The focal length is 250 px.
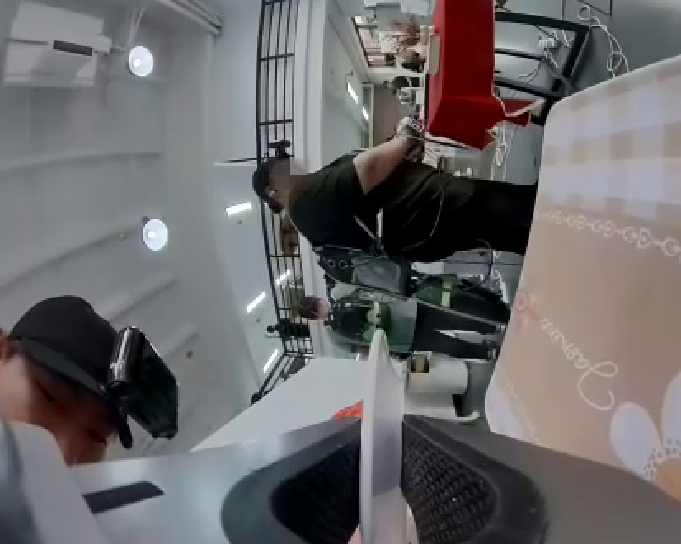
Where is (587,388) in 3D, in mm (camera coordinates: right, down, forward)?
(263, 123, 171)

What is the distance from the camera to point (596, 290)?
182mm

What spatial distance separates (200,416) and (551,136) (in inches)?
315.55

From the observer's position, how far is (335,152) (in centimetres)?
486.8

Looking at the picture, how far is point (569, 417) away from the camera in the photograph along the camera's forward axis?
18.8 cm

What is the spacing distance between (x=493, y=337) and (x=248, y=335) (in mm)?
6528

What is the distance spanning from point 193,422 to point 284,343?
329.4 cm

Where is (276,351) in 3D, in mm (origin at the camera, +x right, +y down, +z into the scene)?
(-1988, 2364, 7358)

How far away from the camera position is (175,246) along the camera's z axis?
5483mm

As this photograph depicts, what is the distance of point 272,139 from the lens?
14.964ft

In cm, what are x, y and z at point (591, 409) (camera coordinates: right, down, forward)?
(26.0, 14.3, 15.8)

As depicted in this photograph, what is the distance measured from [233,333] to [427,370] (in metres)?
5.669

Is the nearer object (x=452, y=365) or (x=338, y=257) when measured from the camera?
(x=338, y=257)

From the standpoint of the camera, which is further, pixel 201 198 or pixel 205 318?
pixel 205 318

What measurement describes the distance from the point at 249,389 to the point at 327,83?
7918 millimetres

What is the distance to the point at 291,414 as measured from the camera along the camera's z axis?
107.90 inches

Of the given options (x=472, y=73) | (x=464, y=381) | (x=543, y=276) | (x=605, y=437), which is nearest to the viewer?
(x=605, y=437)

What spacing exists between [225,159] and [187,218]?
5.109 ft

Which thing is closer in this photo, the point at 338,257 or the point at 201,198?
the point at 338,257

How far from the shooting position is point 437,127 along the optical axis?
4.023 ft

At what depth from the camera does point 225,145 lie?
499.4 centimetres

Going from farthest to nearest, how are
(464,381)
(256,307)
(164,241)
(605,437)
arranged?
(256,307) > (164,241) > (464,381) > (605,437)

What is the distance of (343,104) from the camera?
16.363ft
